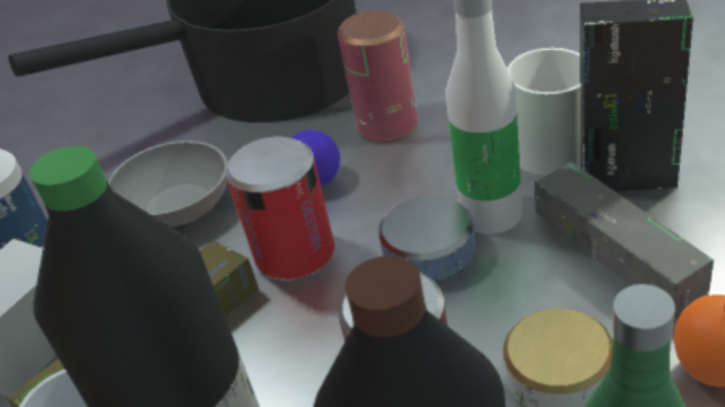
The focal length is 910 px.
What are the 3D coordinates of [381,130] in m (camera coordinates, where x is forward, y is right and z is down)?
(0.956, 0.021, -0.076)

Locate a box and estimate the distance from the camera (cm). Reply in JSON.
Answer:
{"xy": [622, 234], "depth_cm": 74.9}

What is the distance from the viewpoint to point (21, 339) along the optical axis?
2.529ft

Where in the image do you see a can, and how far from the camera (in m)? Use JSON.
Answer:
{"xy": [378, 75], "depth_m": 0.915}

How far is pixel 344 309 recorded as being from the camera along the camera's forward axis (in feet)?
2.084

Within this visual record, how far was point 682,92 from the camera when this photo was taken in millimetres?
772

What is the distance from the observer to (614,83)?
774 millimetres

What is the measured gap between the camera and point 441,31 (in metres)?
1.133

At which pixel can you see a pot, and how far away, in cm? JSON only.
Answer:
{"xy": [243, 60], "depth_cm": 98.2}

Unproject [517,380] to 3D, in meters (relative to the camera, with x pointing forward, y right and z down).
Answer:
(0.660, 0.114, 0.131)

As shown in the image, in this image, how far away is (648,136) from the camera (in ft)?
2.642

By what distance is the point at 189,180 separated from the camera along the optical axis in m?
0.959

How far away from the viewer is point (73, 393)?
0.689m
